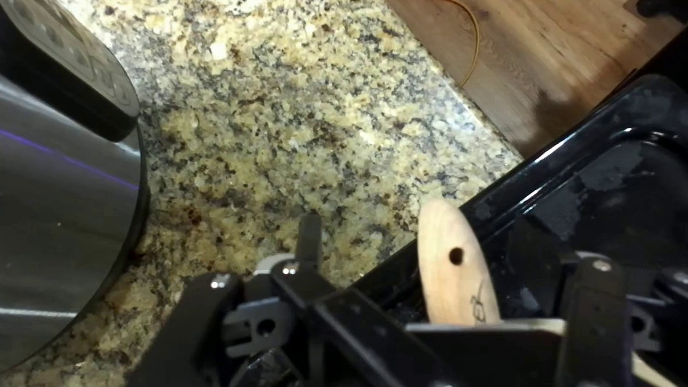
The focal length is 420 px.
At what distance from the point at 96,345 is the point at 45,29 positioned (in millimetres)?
202

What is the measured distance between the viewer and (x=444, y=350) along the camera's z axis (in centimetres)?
9.1

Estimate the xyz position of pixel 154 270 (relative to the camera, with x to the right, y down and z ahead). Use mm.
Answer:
(-132, 54, 292)

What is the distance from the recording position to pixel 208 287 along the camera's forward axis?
10.8 centimetres

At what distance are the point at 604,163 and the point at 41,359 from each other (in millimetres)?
374

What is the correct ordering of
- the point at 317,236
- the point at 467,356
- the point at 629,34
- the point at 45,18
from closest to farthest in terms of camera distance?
the point at 467,356, the point at 317,236, the point at 45,18, the point at 629,34

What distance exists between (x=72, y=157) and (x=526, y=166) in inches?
9.23

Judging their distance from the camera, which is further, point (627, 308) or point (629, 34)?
point (629, 34)

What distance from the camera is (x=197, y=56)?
1.095ft

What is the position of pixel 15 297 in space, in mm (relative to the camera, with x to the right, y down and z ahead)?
(-158, 50, 203)

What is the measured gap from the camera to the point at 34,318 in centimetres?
22.2

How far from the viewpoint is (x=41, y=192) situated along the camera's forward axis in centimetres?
19.3

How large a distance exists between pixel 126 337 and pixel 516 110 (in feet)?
3.898

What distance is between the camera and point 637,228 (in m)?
0.224

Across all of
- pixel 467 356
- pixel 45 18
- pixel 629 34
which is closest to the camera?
pixel 467 356

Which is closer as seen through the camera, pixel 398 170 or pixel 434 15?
pixel 398 170

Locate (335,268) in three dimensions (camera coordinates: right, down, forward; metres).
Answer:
(-0.006, 0.051, 0.283)

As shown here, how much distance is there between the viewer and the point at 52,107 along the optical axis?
0.641 feet

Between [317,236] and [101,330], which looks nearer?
[317,236]

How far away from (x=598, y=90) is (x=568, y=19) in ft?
0.800

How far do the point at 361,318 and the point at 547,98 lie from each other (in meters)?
1.308

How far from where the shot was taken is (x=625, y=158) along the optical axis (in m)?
0.233

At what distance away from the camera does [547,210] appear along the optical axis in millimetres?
229
